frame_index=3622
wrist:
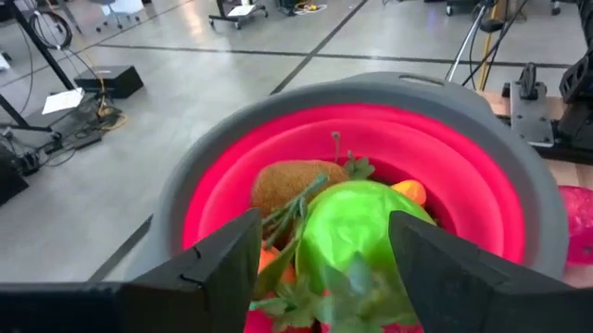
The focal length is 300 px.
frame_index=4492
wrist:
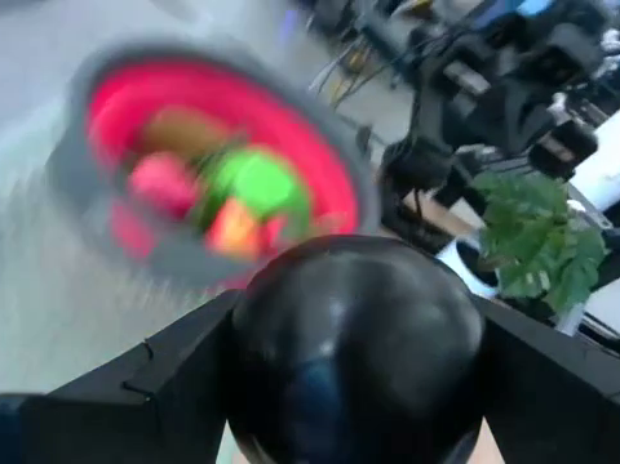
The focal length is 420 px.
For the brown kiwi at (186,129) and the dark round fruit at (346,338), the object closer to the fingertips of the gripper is the dark round fruit.
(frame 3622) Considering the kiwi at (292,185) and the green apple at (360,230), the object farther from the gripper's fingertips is the kiwi.
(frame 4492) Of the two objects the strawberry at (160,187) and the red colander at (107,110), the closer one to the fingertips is the strawberry.
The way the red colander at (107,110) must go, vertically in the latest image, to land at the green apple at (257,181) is down.
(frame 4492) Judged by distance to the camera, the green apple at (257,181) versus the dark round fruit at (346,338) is farther.
